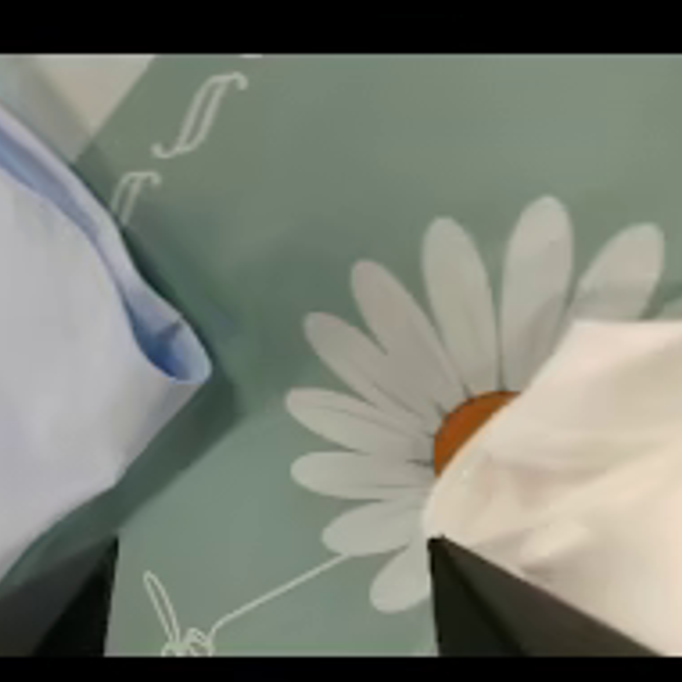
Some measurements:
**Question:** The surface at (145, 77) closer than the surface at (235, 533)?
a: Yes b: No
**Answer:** a: Yes

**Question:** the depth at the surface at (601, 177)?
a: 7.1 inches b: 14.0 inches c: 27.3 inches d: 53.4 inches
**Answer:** a: 7.1 inches

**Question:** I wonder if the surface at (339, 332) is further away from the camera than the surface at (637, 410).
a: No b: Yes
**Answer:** b: Yes

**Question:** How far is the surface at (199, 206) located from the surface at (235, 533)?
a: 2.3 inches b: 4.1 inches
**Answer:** b: 4.1 inches

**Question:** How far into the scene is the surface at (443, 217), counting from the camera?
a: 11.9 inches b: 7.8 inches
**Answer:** b: 7.8 inches

